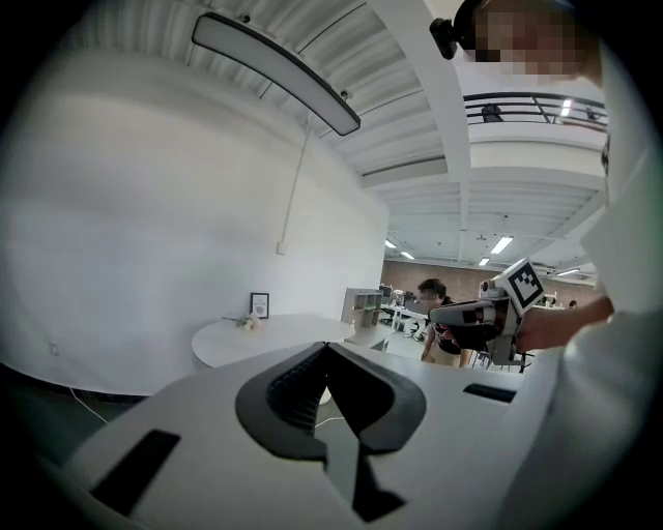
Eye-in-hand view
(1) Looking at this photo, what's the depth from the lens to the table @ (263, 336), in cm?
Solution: Roughly 86.7 centimeters.
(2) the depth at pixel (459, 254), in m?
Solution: Around 4.612 meters.
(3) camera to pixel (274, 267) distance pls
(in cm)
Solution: Pixel (274, 267) sits about 123.5 centimeters away.
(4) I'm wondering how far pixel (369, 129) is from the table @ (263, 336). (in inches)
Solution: Best guess: 77.1 inches.
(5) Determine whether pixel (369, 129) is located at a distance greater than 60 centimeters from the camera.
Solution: Yep
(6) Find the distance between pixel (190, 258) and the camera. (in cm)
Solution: Estimated at 78.4 centimeters.
